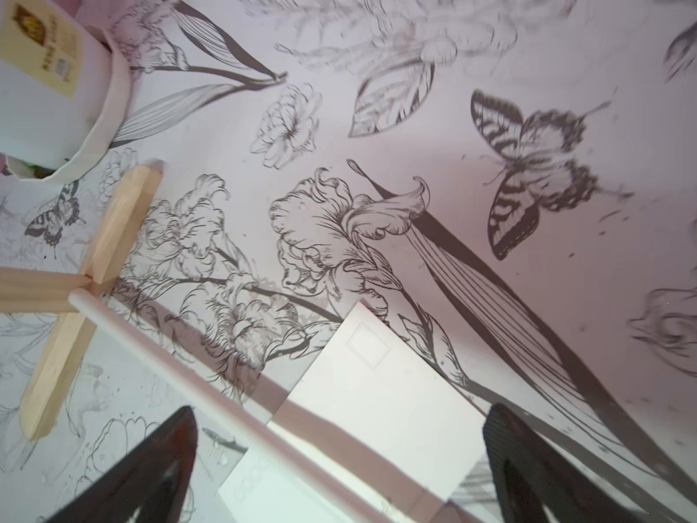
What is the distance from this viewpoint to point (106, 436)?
0.221m

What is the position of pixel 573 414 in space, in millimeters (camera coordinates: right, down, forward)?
(106, 67, 143)

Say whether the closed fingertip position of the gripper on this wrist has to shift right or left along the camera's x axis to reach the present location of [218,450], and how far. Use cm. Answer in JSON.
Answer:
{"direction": "left", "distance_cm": 8.3}

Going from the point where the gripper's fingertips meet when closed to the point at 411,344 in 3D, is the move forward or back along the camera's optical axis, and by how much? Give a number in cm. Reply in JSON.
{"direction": "forward", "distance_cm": 7.3}

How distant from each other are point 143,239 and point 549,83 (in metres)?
0.310

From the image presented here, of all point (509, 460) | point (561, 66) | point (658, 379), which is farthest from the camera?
point (561, 66)

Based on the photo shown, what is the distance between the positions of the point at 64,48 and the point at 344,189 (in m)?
0.268

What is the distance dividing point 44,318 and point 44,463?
114mm

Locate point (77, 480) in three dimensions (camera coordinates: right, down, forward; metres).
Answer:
(-0.208, 0.156, 0.221)

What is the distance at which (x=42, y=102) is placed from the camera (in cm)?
23.3

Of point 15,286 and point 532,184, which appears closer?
point 532,184

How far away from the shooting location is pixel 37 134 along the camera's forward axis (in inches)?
9.66

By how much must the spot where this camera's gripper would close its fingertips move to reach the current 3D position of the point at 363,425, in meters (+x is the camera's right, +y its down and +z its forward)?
(0.011, 0.037, 0.073)

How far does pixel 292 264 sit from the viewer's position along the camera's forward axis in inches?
7.85

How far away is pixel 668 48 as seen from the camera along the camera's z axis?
15.7cm

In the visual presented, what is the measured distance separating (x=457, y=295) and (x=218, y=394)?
151mm

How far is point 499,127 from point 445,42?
0.069 metres

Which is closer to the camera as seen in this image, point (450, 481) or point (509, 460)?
point (509, 460)

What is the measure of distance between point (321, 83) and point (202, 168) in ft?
0.379

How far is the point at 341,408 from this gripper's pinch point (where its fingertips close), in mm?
83

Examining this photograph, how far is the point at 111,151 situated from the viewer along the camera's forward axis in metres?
0.279

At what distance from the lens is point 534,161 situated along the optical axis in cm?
16.7

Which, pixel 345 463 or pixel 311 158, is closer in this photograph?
pixel 345 463

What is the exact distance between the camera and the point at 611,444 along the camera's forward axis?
13.8cm

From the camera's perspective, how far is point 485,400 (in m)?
0.154

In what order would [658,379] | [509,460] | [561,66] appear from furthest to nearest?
1. [561,66]
2. [658,379]
3. [509,460]

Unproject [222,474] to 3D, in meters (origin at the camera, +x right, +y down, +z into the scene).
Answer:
(-0.081, 0.128, 0.189)
